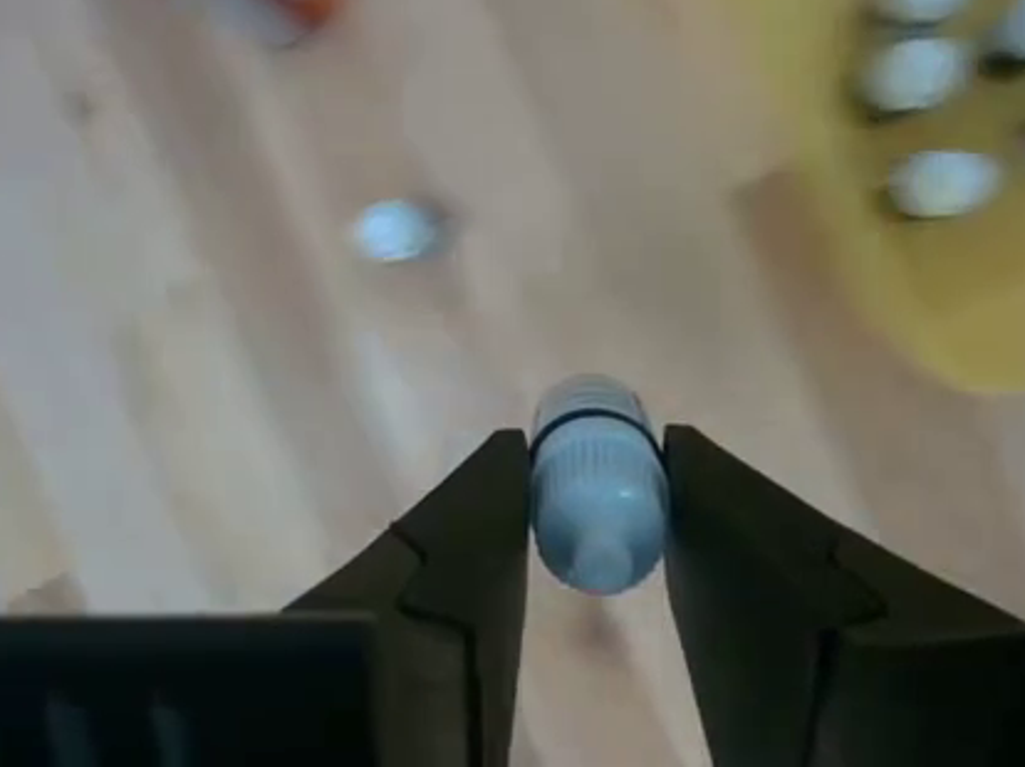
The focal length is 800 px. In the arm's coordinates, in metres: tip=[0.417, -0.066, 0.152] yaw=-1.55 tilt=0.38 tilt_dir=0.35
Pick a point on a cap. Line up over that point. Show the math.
Cap: at (595, 550)
Going straight down, the gripper lands at: (603, 468)
Gap right in the image ≈ 0.000 m
Gap up in the image ≈ -0.007 m
Image right, in the arm's axes = (cos(yaw), sin(yaw)) = (cos(-1.55), sin(-1.55)) = (0.021, -1.000)
Image up, in the arm's axes = (-sin(yaw), cos(yaw)) = (1.000, 0.021)
Move = gap right × image right + gap up × image up = 0.000 × (0.021, -1.000) + (-0.007) × (1.000, 0.021) = (-0.007, 0.000) m
New position = tip + move = (0.417, -0.066) + (-0.007, 0.000) = (0.410, -0.066) m
Distance to move = √((-0.007)² + 0.000²) = 0.007 m
Already lined up (within 0.02 m)? 0.007 < 0.02, so yes
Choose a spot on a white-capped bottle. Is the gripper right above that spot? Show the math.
White-capped bottle: at (392, 231)
Going straight down, the gripper lands at: (603, 468)
Gap right in the image ≈ -0.064 m
Gap up in the image ≈ 0.048 m
Image right, in the arm's axes = (cos(yaw), sin(yaw)) = (cos(-1.55), sin(-1.55)) = (0.021, -1.000)
Image up, in the arm's axes = (-sin(yaw), cos(yaw)) = (1.000, 0.021)
Move = gap right × image right + gap up × image up = -0.064 × (0.021, -1.000) + 0.048 × (1.000, 0.021) = (0.047, 0.065) m
New position = tip + move = (0.417, -0.066) + (0.047, 0.065) = (0.464, -0.001) m
Distance to move = √(0.047² + 0.065²) = 0.080 m
Lined up (within 0.02 m)? 0.080 ≥ 0.02, so no
